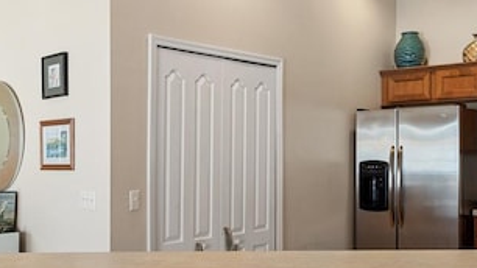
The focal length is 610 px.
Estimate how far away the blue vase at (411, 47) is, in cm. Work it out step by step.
Edges: (409, 30), (409, 67)
True span ≈ 31.5 cm
Span in the image = 67 - 30 = 37 px
Depth = focal length · true span / span in the image = 610 · 31.5 / 37 = 519.3 cm
